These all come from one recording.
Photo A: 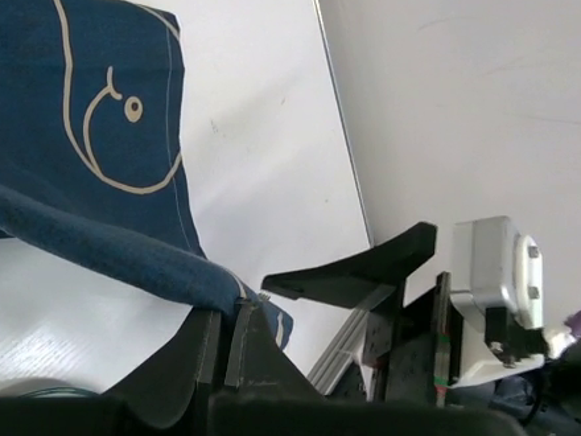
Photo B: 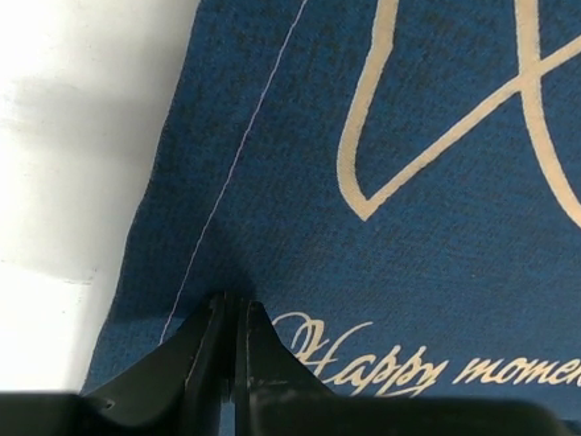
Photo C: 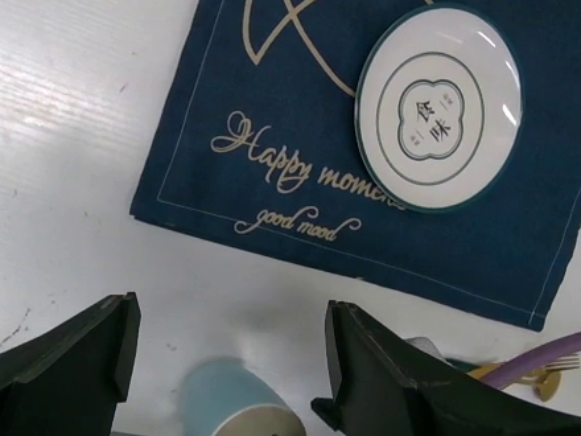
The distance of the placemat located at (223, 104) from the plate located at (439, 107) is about 20.2cm.
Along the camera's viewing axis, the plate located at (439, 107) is 48.9cm out.
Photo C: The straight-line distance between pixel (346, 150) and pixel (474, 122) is 13.6cm.
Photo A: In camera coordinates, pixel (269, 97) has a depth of 56.9cm.
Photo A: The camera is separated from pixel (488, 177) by 72.2cm.
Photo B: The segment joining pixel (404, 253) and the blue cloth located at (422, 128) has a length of 4.2cm.
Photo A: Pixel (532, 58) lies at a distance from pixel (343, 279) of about 45.1cm.
